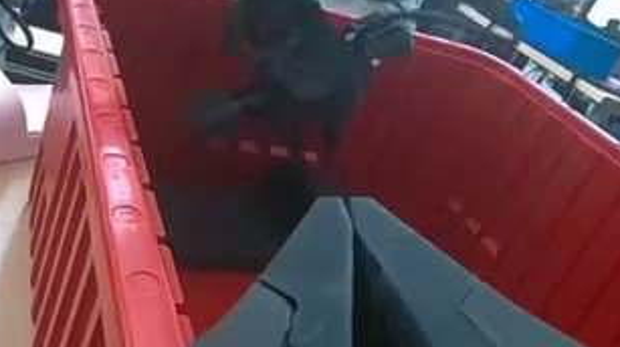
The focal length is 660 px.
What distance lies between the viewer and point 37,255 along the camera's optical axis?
1.436ft

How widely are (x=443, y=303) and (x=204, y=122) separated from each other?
16.67 inches

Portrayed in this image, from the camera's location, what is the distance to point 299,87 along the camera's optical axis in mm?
470

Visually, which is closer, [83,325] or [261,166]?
[83,325]

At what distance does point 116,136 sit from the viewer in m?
0.252

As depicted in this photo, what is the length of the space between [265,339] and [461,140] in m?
0.632

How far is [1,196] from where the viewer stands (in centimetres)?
50.9

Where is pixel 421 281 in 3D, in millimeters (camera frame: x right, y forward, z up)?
(13, 78, -12)

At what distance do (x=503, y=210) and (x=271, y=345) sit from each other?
59.0 cm

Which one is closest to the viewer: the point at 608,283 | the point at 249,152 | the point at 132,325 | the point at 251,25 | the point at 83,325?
the point at 132,325

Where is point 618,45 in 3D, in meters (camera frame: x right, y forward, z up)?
(1.623, 3.482, 0.680)

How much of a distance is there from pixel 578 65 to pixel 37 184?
3454 millimetres

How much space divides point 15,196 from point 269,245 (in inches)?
8.51

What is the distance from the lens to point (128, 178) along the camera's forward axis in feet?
0.754

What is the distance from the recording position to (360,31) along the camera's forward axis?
0.494 metres

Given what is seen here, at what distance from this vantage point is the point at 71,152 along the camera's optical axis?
1.178 ft

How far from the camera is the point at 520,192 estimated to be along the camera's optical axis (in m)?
0.609

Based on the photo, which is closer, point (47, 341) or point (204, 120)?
point (47, 341)

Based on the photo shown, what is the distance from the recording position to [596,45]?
345.5cm

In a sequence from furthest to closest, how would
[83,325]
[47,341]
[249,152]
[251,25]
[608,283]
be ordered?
[249,152] → [608,283] → [251,25] → [47,341] → [83,325]

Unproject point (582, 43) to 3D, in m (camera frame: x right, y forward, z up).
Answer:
(1.415, 3.434, 0.683)

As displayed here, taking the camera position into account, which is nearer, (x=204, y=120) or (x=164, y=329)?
(x=164, y=329)

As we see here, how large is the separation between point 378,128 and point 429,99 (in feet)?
0.193
